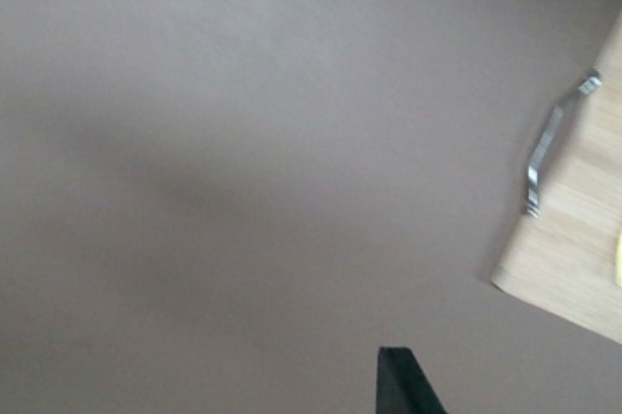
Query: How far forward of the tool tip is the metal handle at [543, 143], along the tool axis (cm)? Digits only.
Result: 33.2
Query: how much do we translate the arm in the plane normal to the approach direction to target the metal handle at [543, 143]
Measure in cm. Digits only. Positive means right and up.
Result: 24.8, 1.0
